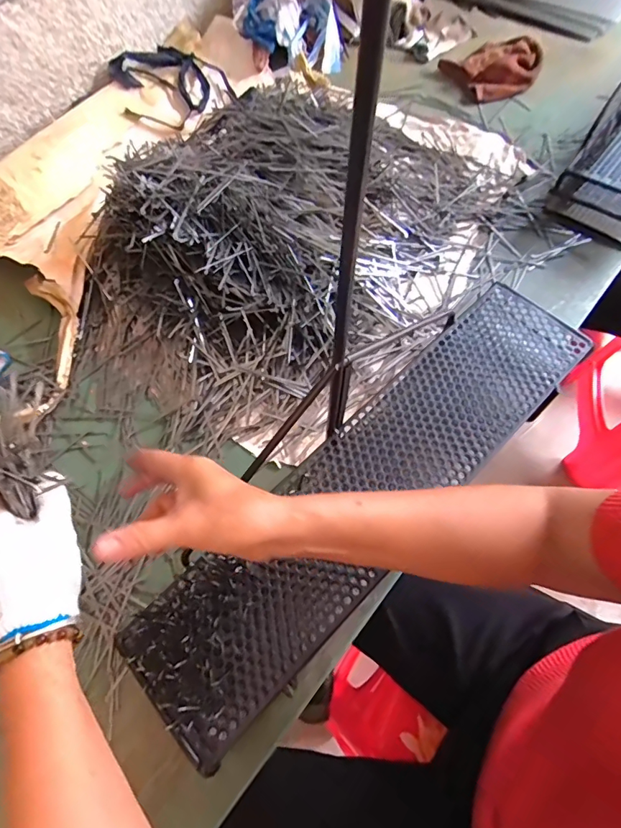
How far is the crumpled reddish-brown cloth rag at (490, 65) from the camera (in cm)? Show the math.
Opposite edges: (448, 79), (540, 46)
Actual span ~ 20.0 cm
Span in the image = sqrt((540 - 448)**2 + (79 - 46)**2) = 98 px
Focal length ~ 450 px
Distance = focal length * actual span / span in the image = 450 * 20.0 / 98 = 91.8 cm
